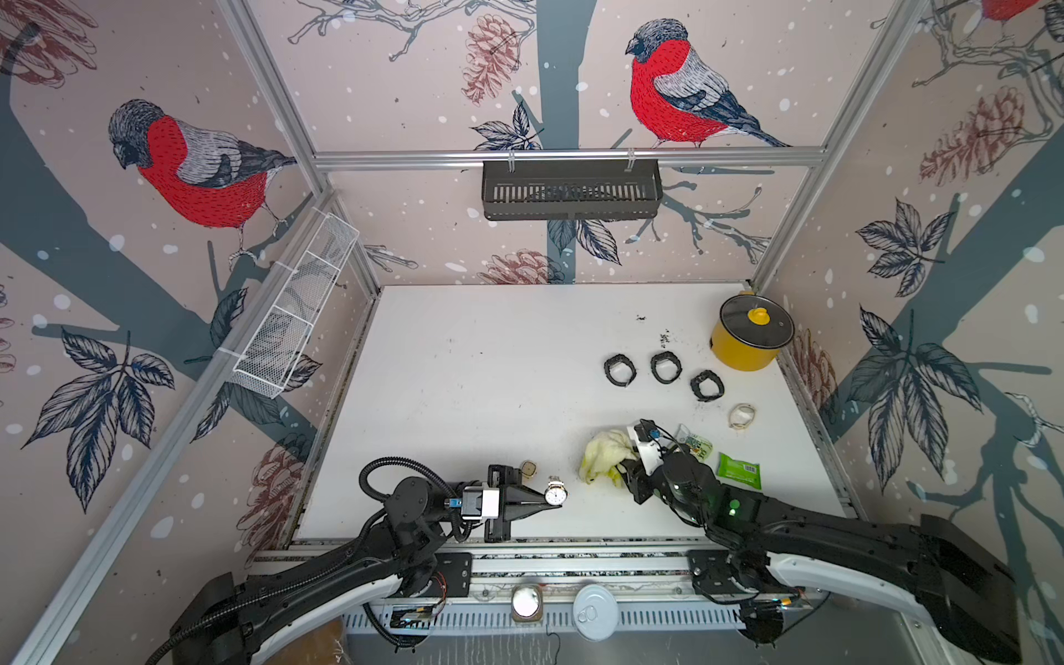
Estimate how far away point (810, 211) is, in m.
1.03
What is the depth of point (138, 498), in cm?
50.7
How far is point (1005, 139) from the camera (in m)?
0.55
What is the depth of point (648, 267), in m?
1.23
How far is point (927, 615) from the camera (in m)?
0.47
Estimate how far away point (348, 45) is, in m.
0.79
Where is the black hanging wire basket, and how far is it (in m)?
(538, 190), 1.083 m
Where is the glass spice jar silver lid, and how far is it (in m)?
(527, 598), 0.635 m
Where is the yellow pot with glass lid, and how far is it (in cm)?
(748, 331), 98.5 cm
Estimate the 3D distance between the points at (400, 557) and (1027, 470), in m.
0.87
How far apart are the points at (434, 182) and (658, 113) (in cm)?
55.9
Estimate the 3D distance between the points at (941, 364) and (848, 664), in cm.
52.0
